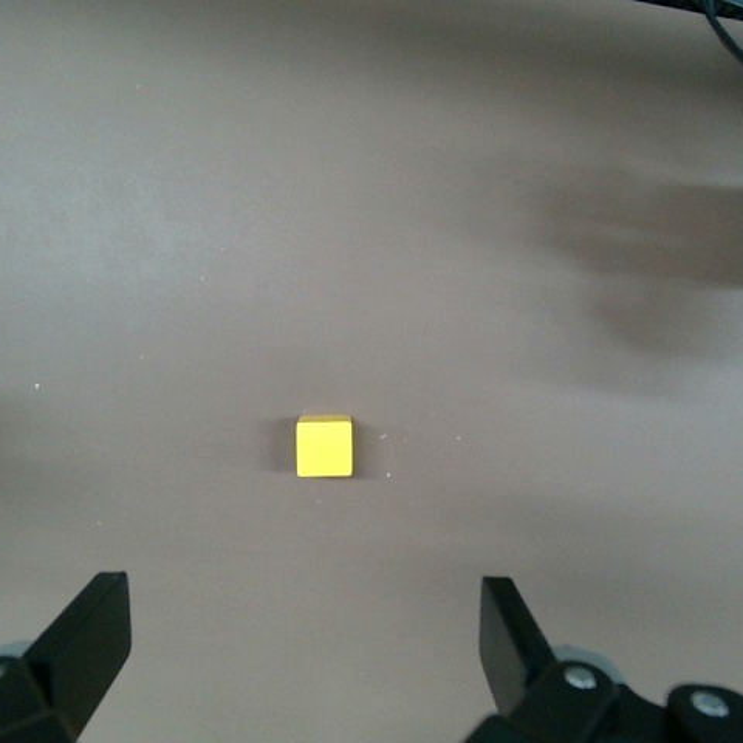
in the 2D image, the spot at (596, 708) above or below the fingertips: Below.
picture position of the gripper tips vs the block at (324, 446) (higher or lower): Lower.
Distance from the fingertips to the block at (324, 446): 38 centimeters.
